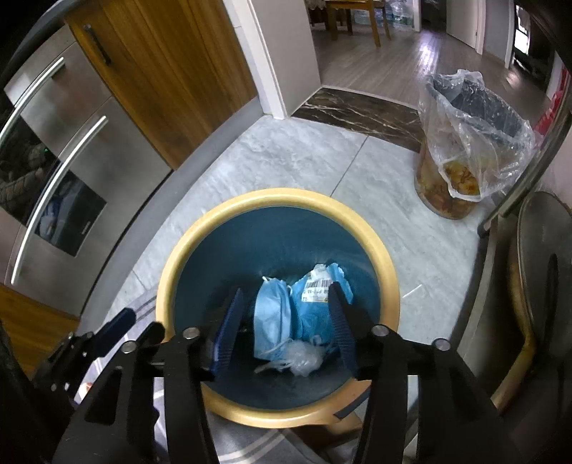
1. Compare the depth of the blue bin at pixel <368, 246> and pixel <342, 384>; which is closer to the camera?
The closer one is pixel <342, 384>.
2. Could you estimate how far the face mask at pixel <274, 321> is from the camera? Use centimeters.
I'd estimate 32.9 cm.
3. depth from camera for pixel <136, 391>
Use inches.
Looks like 1.8 in.
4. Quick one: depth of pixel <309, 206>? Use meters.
Approximately 0.250 m.
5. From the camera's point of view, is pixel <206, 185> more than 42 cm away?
Yes.
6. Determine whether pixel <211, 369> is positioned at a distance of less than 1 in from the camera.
No.
